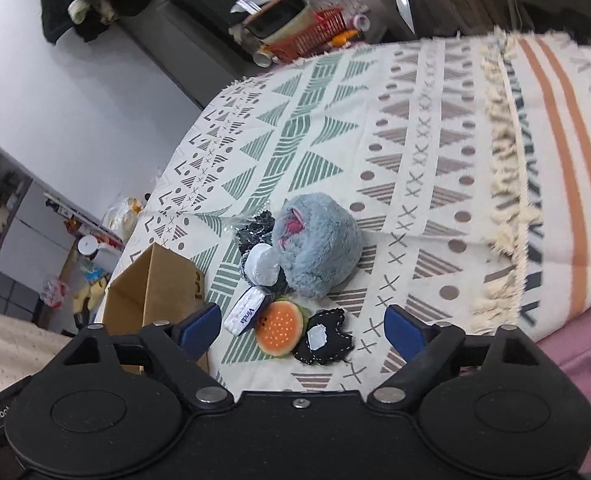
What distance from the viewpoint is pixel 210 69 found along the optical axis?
4.425 ft

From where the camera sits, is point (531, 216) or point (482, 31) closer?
point (531, 216)

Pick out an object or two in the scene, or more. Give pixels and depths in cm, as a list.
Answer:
- box (150,291): 32.9 cm

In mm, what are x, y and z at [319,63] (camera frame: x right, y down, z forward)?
(48, -360, 546)

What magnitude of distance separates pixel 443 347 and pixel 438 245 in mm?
210

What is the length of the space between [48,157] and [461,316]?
160.7cm

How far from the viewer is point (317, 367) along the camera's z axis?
0.896 ft

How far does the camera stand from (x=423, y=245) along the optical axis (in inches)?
10.67

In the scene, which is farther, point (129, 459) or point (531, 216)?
point (531, 216)

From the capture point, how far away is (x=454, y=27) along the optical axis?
0.610 metres

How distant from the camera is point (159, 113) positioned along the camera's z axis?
1478 mm

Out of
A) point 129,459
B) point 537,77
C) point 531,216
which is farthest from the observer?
point 537,77

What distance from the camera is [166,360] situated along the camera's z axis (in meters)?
0.069

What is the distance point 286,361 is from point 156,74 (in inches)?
68.06

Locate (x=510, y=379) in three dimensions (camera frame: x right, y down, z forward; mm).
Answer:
(50, 33, 52)

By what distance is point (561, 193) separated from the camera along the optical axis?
0.670 feet

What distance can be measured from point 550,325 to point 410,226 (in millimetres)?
171

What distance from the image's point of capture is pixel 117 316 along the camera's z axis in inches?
16.28
